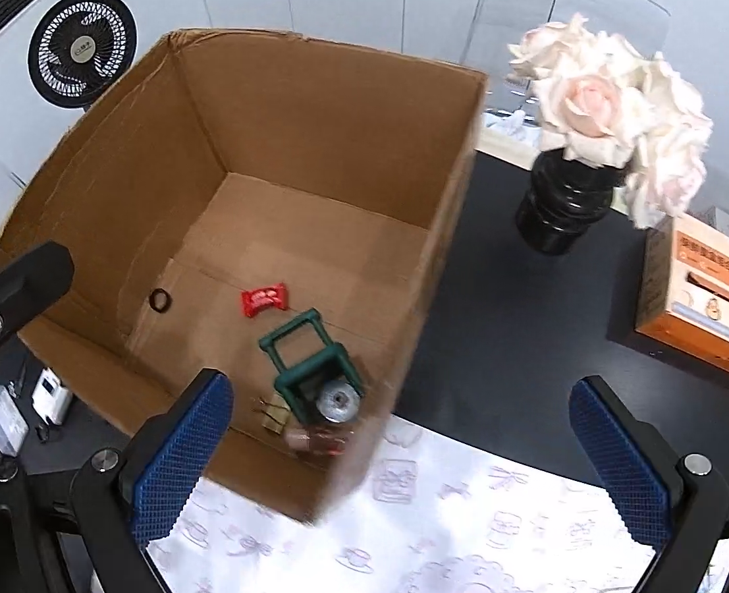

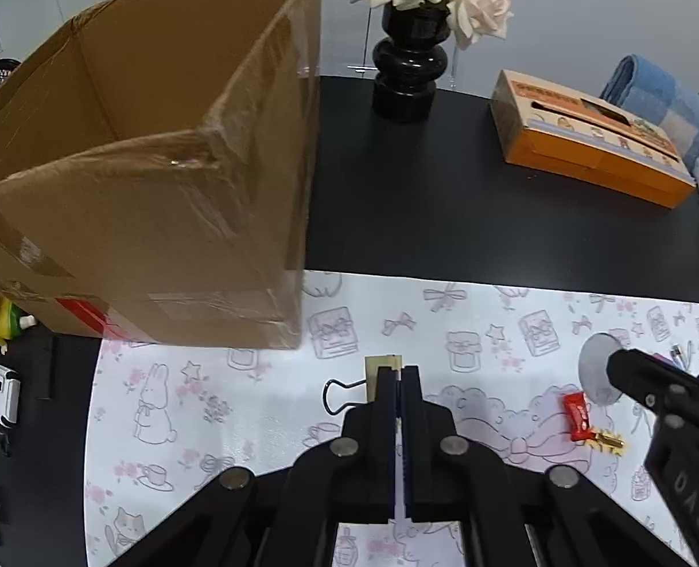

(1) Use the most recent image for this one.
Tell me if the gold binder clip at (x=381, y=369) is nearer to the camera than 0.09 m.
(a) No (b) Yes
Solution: (a) No
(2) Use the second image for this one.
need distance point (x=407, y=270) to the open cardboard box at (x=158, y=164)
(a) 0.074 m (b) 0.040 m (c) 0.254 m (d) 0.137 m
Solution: (c) 0.254 m
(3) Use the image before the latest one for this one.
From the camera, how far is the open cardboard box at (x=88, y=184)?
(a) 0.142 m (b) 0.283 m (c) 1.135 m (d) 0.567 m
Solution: (b) 0.283 m
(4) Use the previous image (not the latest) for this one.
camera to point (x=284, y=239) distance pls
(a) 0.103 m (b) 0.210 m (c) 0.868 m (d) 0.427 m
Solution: (d) 0.427 m
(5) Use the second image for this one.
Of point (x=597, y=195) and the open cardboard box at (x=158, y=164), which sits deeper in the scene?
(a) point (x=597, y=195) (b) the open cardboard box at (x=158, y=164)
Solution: (a) point (x=597, y=195)
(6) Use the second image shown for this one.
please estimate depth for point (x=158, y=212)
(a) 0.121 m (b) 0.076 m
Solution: (a) 0.121 m
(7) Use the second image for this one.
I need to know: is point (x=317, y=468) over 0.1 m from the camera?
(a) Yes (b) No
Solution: (b) No
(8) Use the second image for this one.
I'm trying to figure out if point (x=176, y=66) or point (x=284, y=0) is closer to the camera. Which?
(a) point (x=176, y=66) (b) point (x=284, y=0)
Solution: (b) point (x=284, y=0)
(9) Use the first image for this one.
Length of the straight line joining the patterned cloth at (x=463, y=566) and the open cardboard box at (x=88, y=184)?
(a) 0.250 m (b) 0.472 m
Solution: (b) 0.472 m
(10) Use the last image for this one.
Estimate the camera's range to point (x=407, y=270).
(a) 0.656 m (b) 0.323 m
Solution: (b) 0.323 m
